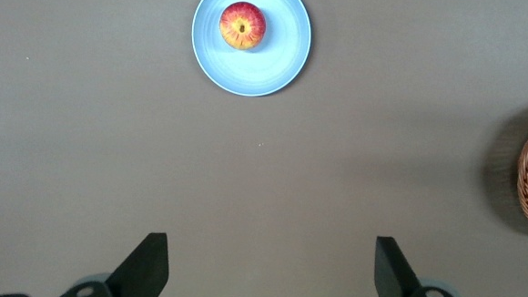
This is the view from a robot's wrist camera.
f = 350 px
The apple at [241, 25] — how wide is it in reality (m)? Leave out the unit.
0.070

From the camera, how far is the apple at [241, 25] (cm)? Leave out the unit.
54.3

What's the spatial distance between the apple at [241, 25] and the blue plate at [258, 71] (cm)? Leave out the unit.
9.0

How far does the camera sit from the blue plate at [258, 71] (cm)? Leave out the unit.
60.6

